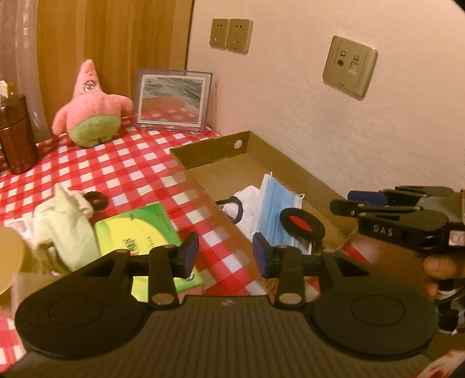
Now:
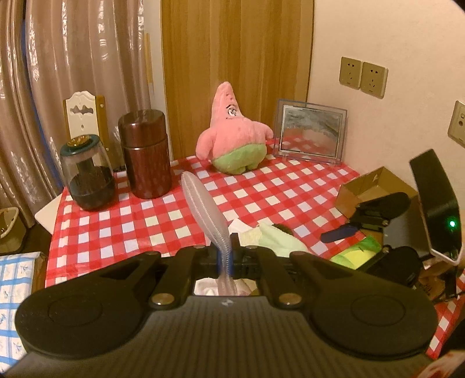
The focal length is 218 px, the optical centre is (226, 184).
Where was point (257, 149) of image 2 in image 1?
[104, 120]
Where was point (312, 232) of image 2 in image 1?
[130, 200]
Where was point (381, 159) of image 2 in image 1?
[247, 122]
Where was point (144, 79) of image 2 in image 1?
hidden
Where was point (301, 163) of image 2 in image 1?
[160, 133]
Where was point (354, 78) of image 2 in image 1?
[221, 38]
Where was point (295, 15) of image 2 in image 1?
out of view
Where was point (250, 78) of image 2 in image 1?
[115, 53]
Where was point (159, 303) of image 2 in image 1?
on the gripper
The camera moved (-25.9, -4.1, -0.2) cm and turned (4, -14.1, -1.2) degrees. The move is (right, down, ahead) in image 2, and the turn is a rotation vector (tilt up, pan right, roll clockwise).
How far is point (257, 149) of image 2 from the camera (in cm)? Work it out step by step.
In image 1: (104, 120)
Lens distortion: too large to triangulate
Estimated depth ≈ 54.9 cm
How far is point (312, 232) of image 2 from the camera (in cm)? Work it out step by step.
In image 1: (130, 200)
Lens distortion: too large to triangulate
Estimated depth ≈ 41.3 cm
